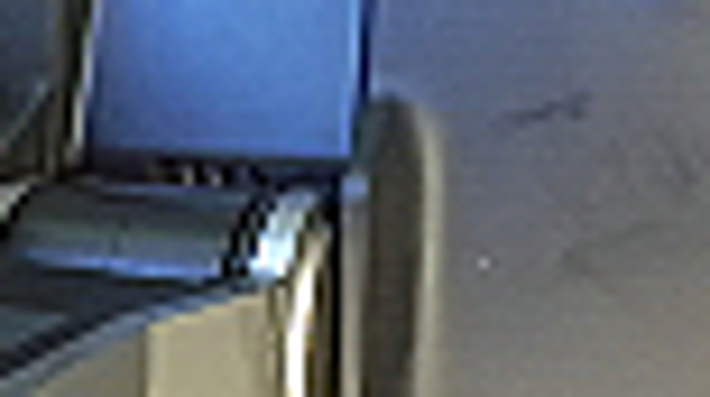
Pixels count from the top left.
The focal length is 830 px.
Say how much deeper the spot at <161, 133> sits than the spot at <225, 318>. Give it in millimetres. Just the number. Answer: 181
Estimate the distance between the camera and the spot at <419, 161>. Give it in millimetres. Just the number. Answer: 412
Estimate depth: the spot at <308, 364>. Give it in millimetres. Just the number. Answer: 359
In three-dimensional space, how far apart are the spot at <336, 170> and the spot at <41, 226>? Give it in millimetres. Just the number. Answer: 156
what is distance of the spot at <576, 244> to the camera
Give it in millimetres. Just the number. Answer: 402
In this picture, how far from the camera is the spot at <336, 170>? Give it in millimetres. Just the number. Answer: 447
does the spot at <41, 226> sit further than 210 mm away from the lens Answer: yes
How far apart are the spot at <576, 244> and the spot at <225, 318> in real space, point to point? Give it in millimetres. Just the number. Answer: 175
